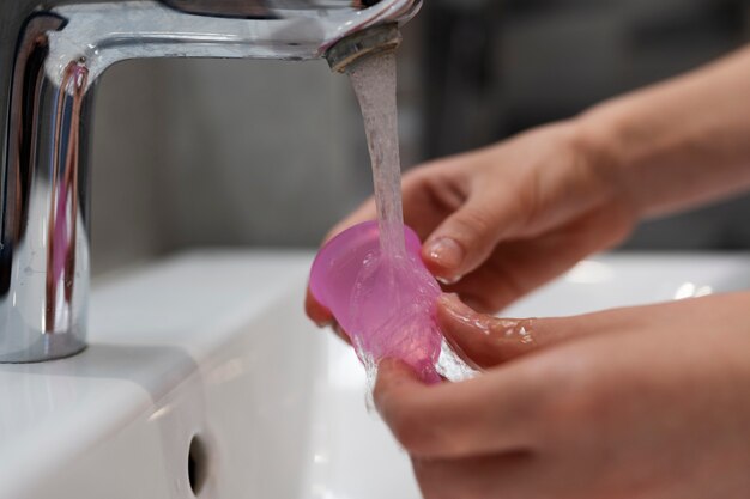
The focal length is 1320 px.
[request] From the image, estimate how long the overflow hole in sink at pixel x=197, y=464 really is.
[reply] 2.1 centimetres
